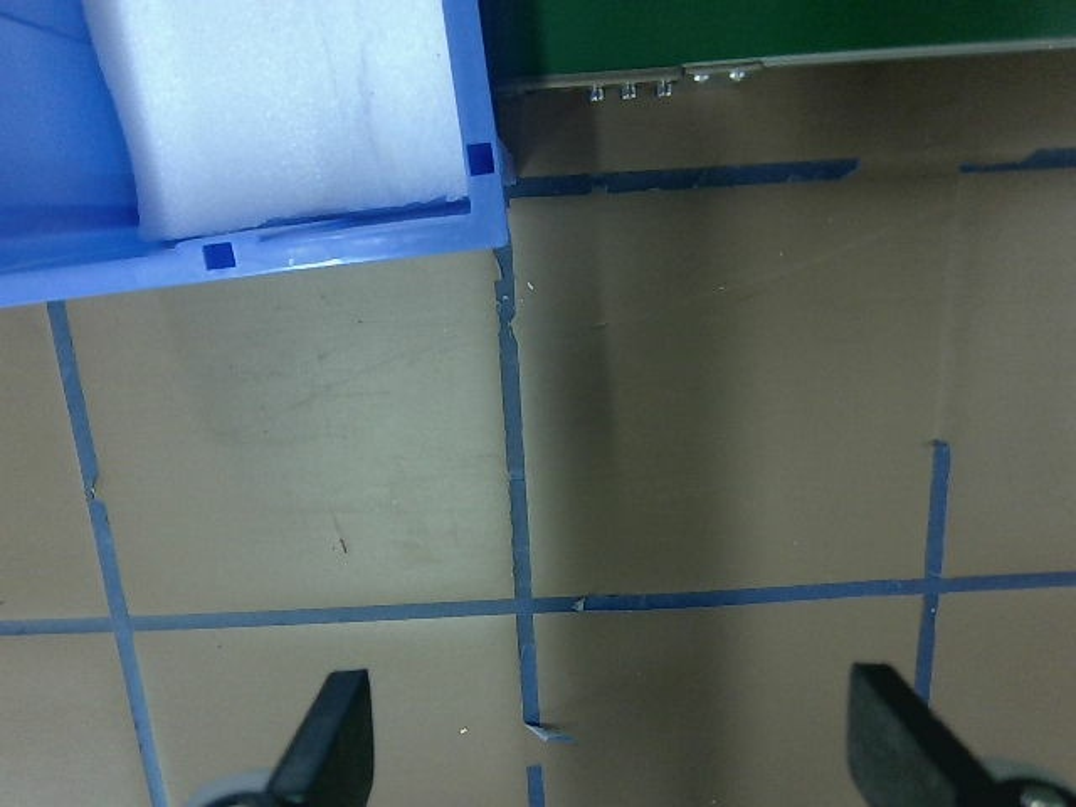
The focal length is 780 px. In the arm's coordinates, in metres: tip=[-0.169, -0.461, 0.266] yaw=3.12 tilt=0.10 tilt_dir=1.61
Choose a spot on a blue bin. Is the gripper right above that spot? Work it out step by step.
Blue bin: pixel (69, 209)
Going straight down, the gripper lands at: (565, 403)
Error right in the picture: about -0.212 m
Error up in the picture: about 0.105 m
Picture right, in the arm's axes = (cos(yaw), sin(yaw)) = (cos(3.12), sin(3.12)) = (-1.000, 0.022)
Picture up, in the arm's axes = (-sin(yaw), cos(yaw)) = (-0.022, -1.000)
Move = error right * picture right + error up * picture up = -0.212 * (-1.000, 0.022) + 0.105 * (-0.022, -1.000) = (0.210, -0.110) m
Goal = tip + move = (-0.169, -0.461) + (0.210, -0.110) = (0.041, -0.571) m
Distance to move = sqrt(0.210^2 + (-0.110)^2) = 0.237 m
Lined up (within 0.02 m)? 0.237 >= 0.02, so no
